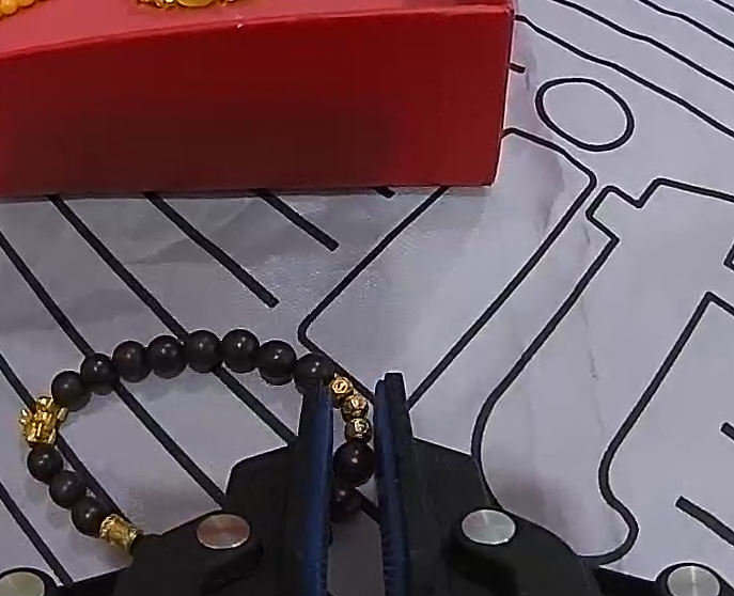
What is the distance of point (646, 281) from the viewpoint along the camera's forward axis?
0.138m

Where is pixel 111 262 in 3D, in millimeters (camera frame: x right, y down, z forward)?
(-61, -8, 151)

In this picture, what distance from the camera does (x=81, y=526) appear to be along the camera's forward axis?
0.397 ft

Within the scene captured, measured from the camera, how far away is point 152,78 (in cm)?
12.1

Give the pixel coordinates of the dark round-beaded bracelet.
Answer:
[180, 350]

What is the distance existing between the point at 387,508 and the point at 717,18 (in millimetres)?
183

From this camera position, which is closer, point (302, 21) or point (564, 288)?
point (302, 21)

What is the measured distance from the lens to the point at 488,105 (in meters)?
0.125

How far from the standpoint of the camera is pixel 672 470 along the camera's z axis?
118mm

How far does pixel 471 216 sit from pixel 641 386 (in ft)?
0.177

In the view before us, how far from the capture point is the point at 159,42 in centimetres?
11.2

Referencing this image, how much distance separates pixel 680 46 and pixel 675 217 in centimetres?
6.5

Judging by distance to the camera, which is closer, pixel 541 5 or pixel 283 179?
pixel 283 179

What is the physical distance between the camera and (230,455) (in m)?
0.129

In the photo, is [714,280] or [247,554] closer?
[247,554]

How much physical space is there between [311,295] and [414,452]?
0.053 meters

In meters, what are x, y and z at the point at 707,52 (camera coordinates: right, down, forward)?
(0.103, -0.071, 0.170)

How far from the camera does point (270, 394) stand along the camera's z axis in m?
0.134
